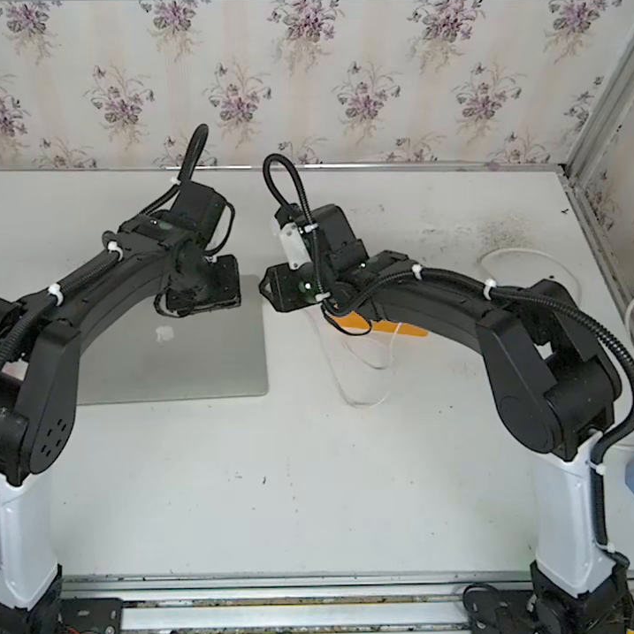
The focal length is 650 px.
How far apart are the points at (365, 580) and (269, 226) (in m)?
0.474
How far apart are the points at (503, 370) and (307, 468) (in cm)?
40.0
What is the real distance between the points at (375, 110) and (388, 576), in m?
0.757
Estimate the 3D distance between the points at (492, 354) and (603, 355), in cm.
10.1
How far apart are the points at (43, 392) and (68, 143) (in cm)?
78.9
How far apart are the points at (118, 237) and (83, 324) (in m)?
0.141
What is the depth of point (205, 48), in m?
1.077
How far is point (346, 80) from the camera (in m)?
1.136
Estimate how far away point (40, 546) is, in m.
0.625
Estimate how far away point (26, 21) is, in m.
1.031
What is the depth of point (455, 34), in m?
1.069
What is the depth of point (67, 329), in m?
0.517
